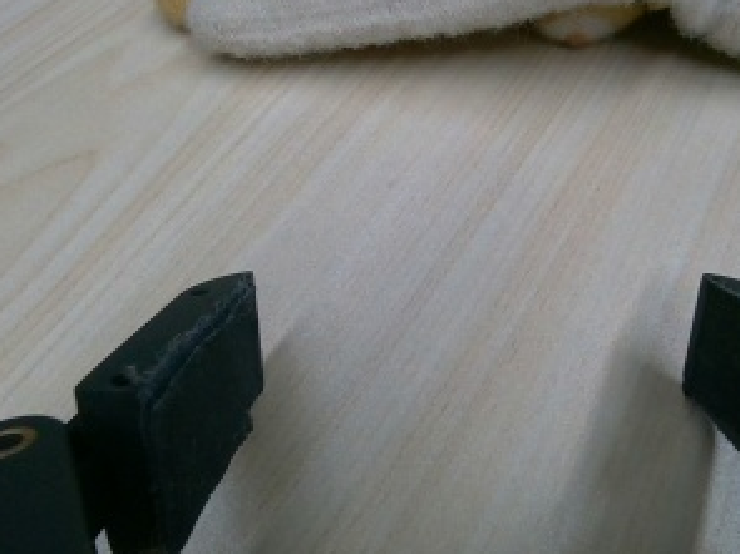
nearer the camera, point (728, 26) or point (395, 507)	point (395, 507)
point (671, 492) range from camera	9 cm
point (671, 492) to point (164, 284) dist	11 cm
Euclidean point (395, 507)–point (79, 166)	11 cm
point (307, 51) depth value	14 cm
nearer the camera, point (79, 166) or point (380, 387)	point (380, 387)
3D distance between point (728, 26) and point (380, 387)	12 cm
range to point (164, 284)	12 cm
